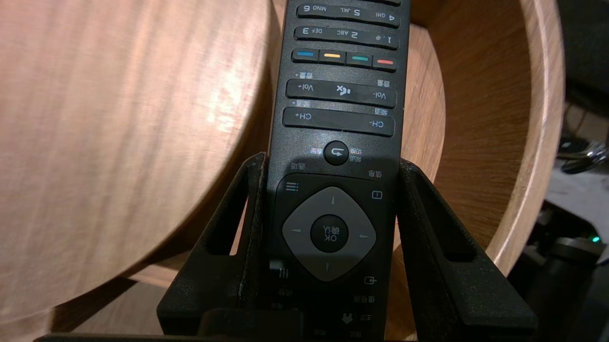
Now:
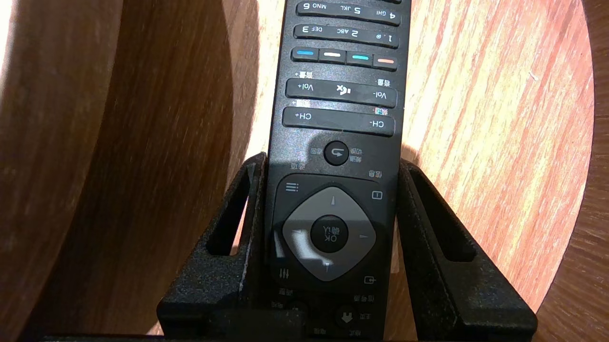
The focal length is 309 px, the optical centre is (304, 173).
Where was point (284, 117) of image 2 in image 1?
moved
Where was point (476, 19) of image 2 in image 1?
hidden
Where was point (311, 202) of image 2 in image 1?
moved
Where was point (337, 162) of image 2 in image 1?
moved
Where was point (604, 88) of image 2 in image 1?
[448, 95]
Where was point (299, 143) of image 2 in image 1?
moved
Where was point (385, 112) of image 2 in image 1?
moved
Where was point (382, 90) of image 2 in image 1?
moved
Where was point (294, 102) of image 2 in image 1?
moved
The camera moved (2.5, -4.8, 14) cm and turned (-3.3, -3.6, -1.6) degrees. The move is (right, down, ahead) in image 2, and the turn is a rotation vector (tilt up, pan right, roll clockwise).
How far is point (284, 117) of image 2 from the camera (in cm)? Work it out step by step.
Match in image 1: it moved, so can't triangulate
Depth ~ 9.1 cm
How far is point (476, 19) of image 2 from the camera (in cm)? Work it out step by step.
Match in image 1: hidden, so can't triangulate
Depth ~ 13.7 cm
